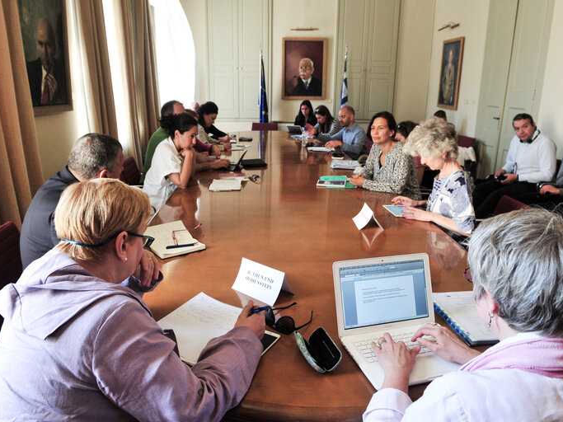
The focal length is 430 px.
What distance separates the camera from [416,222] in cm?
247

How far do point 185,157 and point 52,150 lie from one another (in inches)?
60.1

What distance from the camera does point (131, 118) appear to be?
589cm

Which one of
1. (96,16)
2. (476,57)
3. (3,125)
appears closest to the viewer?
(3,125)

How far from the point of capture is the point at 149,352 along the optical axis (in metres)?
0.87

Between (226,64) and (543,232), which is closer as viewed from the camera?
(543,232)

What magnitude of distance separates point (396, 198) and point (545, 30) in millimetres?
3602

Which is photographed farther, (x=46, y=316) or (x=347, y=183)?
(x=347, y=183)

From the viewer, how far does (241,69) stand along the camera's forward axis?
873cm

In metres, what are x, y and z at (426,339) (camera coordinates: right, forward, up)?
(0.40, 1.20, -0.36)

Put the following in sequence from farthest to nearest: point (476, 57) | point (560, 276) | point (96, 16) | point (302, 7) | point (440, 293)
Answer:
point (302, 7), point (476, 57), point (96, 16), point (440, 293), point (560, 276)

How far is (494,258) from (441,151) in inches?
72.5

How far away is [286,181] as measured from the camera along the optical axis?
11.4ft

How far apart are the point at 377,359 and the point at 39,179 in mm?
3007

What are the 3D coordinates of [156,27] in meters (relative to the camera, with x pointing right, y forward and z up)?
(-2.34, 8.05, 3.43)

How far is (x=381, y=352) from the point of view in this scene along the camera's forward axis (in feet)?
3.80

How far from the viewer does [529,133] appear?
4725mm

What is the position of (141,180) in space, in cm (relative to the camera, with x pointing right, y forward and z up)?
(-142, 436, 31)

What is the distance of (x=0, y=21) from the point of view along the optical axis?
276 cm

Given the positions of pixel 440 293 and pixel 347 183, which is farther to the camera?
pixel 347 183

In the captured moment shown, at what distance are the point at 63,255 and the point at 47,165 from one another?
330cm

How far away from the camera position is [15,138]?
291 cm

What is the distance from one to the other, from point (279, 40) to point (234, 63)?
39.4 inches
